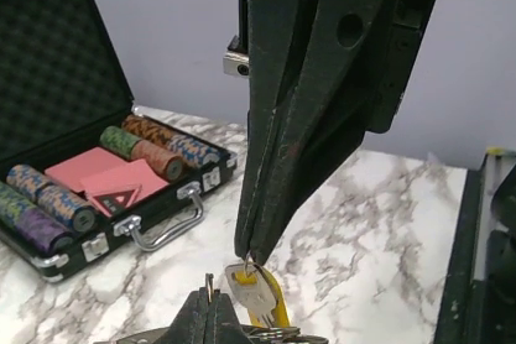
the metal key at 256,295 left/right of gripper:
right
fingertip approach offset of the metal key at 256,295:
2.3 centimeters
